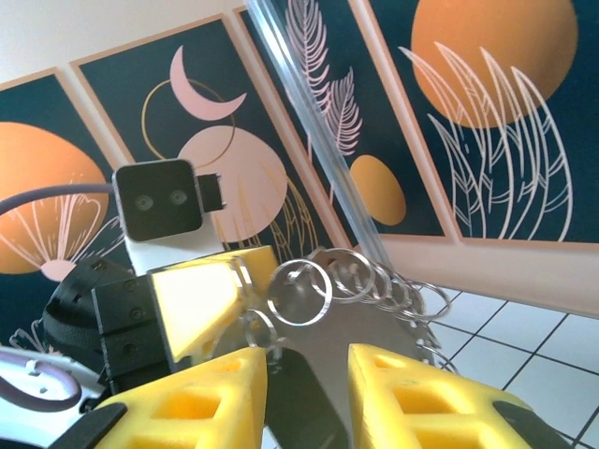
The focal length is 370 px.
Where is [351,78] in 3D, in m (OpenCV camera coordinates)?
(0.103, -0.296, 0.726)

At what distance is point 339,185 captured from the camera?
0.910 meters

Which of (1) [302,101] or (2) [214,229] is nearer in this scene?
(2) [214,229]

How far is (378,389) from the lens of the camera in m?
0.067

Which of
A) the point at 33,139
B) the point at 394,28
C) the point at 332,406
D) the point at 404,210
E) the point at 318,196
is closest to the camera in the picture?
the point at 332,406

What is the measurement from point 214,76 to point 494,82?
1.786 feet

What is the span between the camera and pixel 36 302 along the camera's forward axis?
65.3cm

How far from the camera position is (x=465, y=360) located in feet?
1.895

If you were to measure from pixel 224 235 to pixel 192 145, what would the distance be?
0.200 meters

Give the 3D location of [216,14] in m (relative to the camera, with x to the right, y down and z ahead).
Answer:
(-0.176, -0.456, 0.782)

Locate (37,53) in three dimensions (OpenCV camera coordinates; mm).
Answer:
(-459, -307, 643)

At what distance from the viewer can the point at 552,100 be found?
1.508 ft

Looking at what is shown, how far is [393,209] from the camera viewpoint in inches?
32.85

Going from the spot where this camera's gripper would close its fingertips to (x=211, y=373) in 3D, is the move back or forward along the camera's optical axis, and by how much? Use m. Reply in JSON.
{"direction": "back", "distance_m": 0.018}

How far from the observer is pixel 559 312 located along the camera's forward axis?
1.882ft

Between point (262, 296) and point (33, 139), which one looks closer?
point (262, 296)

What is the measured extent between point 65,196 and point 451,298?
762mm

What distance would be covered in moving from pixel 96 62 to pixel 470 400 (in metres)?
0.818

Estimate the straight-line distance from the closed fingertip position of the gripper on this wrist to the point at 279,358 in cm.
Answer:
3.3

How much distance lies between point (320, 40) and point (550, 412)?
0.720 metres

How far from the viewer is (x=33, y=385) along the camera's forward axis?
0.277 m

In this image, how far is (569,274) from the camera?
562mm

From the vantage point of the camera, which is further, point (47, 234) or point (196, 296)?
point (47, 234)

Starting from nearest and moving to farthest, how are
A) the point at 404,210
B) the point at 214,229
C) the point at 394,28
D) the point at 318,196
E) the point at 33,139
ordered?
the point at 214,229 < the point at 394,28 < the point at 33,139 < the point at 404,210 < the point at 318,196

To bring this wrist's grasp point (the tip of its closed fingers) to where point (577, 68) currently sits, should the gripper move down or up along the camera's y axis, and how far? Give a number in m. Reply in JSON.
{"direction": "up", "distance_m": 0.219}

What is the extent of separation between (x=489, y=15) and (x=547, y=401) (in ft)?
1.620

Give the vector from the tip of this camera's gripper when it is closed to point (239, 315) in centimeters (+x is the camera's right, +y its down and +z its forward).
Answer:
(-2.2, -0.5, 3.1)
